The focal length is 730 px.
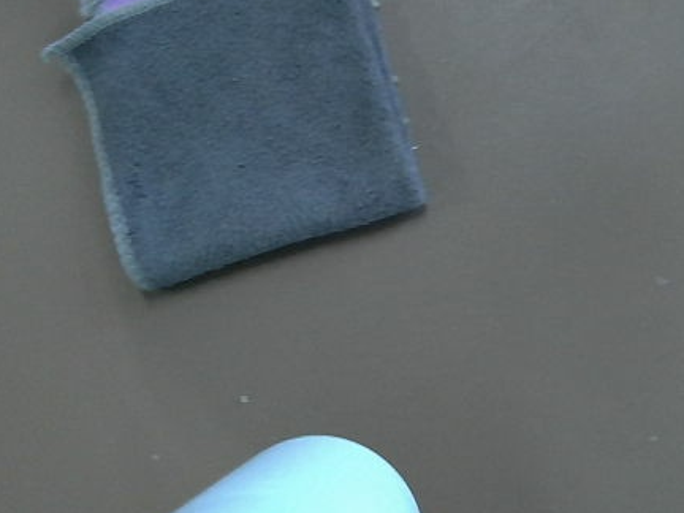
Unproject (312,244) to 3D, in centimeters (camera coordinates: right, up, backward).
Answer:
(-1.2, 0.5, -29.3)

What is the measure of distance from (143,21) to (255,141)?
71mm

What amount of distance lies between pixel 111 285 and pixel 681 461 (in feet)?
0.761

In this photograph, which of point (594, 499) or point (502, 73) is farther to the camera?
point (502, 73)

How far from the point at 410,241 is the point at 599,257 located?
7.1cm

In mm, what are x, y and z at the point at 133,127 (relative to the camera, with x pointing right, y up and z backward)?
(-85, 53, -304)

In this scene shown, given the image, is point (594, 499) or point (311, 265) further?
point (311, 265)

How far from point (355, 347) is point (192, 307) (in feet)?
0.230

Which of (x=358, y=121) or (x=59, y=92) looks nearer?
(x=358, y=121)

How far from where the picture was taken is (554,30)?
278mm

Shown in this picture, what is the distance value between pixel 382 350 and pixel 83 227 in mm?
139

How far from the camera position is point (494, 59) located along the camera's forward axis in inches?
11.10

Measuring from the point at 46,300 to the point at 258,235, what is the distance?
0.102 m

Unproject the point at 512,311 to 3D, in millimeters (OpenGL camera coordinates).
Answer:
(64, -21, -273)

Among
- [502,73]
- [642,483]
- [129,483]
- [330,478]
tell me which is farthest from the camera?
[129,483]

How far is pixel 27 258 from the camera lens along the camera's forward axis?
0.321m

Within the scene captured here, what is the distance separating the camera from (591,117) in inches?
10.70

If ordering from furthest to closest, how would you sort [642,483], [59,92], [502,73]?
[59,92]
[502,73]
[642,483]

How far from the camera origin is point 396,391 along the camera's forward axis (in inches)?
11.03

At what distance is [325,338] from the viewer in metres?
0.288

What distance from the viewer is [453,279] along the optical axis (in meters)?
0.279

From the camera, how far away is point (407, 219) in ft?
0.934

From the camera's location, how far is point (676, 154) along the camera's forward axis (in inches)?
10.38
